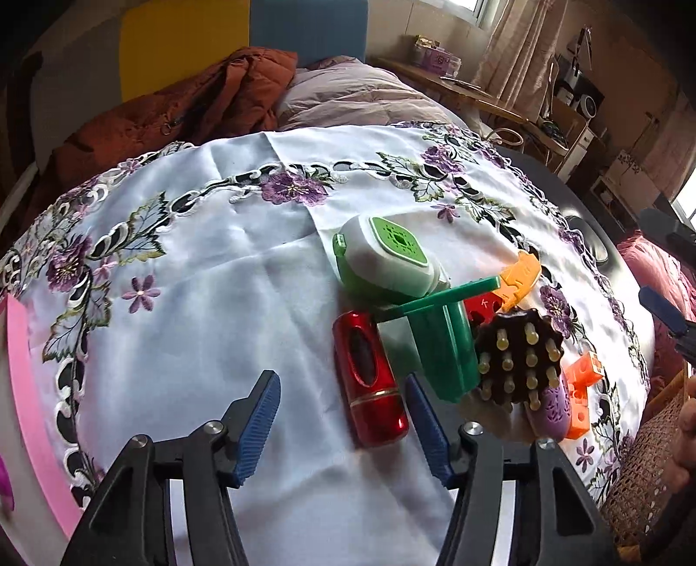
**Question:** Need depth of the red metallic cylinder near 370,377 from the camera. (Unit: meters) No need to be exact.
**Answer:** Its depth is about 0.13 m.

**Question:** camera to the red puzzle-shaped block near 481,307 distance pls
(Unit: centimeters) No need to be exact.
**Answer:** 17 cm or so.

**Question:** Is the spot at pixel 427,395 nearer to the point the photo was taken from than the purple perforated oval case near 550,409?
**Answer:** Yep.

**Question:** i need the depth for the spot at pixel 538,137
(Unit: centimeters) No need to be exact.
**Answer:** I'd say 101 cm.

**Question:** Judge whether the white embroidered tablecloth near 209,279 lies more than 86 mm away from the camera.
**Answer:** Yep.

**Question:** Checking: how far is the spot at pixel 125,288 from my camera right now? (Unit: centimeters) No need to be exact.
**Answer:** It's about 14 cm away.

